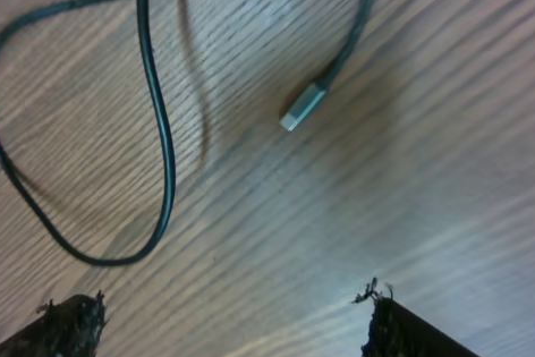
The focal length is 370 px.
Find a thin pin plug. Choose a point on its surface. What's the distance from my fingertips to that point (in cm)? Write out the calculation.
Where the fingertips would meet: at (238, 315), depth: about 9.5 cm
Thin pin plug: at (308, 99), depth: about 20.2 cm
Ahead = object depth - fingertip depth = 20.2 - 9.5 = 10.7 cm
Right of the fingertips: about 3.8 cm
Down from the fingertips: about -7.9 cm
Distance = sqrt(ahead^2 + right^2 + down^2) = sqrt(10.7^2 + 3.8^2 + (-7.9)^2) = 13.8 cm
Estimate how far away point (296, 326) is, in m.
0.25
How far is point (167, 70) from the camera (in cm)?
21.0
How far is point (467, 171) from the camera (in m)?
0.20
